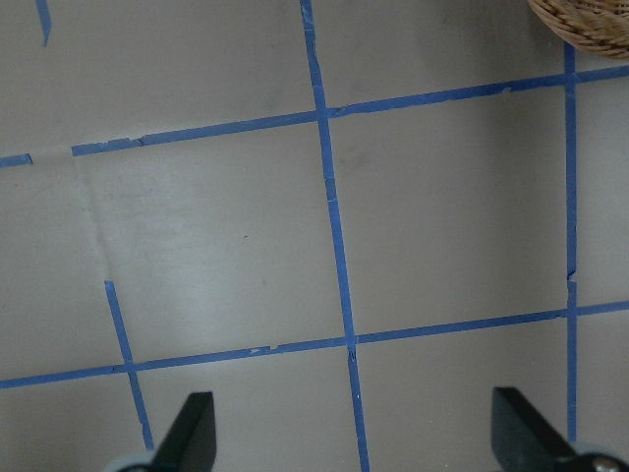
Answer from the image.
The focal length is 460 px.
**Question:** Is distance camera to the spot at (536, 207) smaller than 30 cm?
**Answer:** no

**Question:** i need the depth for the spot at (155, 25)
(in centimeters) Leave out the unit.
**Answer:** 41.8

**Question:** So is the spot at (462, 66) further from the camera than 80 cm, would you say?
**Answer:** no

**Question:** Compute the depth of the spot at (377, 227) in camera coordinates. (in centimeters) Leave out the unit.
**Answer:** 46.3

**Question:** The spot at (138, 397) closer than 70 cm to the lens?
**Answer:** yes

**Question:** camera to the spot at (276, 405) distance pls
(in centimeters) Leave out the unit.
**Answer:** 51.5

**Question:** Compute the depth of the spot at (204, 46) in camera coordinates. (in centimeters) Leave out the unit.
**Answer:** 42.2

